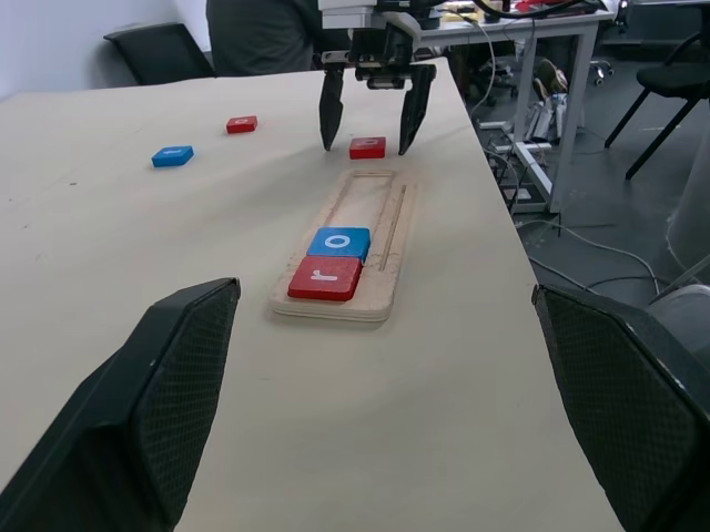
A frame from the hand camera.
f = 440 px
Depth to the spot at x=137, y=146, please. [metres] Answer in a sentence.
Answer:
Measured from the camera, the spot at x=137, y=146 is 0.471 m away.
What depth would a depth sensor at the camera report for the spot at x=175, y=435 in metres? Answer in a sentence.
Answer:
From the lens, the spot at x=175, y=435 is about 0.068 m away.
Need to know how much deeper the spot at x=184, y=166 is than the spot at x=655, y=334. [metres] Answer in a sentence.
Answer:
The distance from the camera to the spot at x=184, y=166 exceeds that to the spot at x=655, y=334 by 0.334 m.
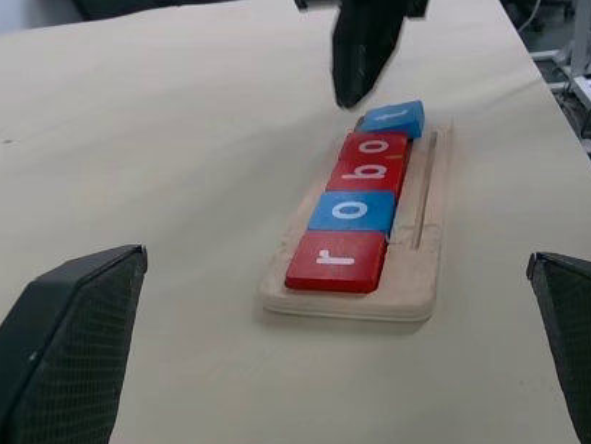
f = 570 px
Depth to the spot at x=412, y=191, please. [metres] Answer in a sentence.
Answer:
Measured from the camera, the spot at x=412, y=191 is 0.253 m away.
What depth would a depth sensor at the camera report for the spot at x=444, y=284 in metres? Answer in a sentence.
Answer:
From the lens, the spot at x=444, y=284 is about 0.221 m away.
Need to know how much deeper the spot at x=519, y=143 is than the spot at x=421, y=265. [metres] Answer in a sentence.
Answer:
The distance from the camera to the spot at x=519, y=143 exceeds that to the spot at x=421, y=265 by 0.098 m.
